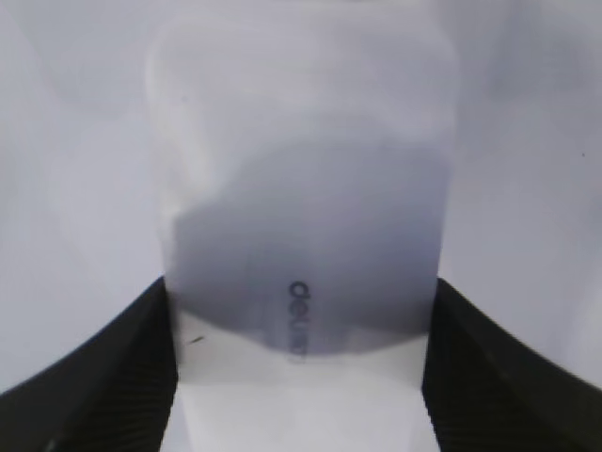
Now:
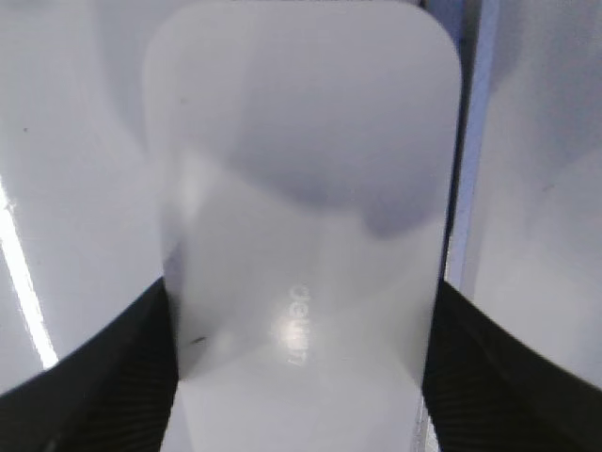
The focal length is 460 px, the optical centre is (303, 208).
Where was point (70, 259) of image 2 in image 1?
[168, 178]
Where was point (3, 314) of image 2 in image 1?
[125, 210]
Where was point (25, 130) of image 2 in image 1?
[163, 112]
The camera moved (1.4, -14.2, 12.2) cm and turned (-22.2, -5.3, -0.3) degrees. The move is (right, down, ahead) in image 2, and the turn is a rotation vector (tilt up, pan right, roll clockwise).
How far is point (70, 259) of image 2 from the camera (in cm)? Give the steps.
Same point in image 1: (168, 178)
Lens distortion: small
Corrected for the turn = (168, 178) rotated by (22.2, 5.3, 0.3) degrees = (202, -13)
Parallax in y = -13 - 259 = -272 px
Pixels from centre = -13 - 208 = -221 px
Depth = (focal length * move down - pixels from centre * move ahead) / parallax = (460 * (-14.2) - (-221) * 12.2) / (-272) = (-6532 - (-2696.2)) / (-272) = -3835.8 / (-272) = 14.1 cm
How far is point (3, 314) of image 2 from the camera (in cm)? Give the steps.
Same point in image 1: (125, 210)
Lens distortion: small
Corrected for the turn = (125, 210) rotated by (22.2, 5.3, 0.3) degrees = (162, 25)
Parallax in y = 25 - 314 = -289 px
Pixels from centre = 25 - 208 = -183 px
Depth = (focal length * move down - pixels from centre * move ahead) / parallax = (460 * (-14.2) - (-183) * 12.2) / (-289) = (-6532 - (-2232.6)) / (-289) = -4299.4 / (-289) = 14.9 cm
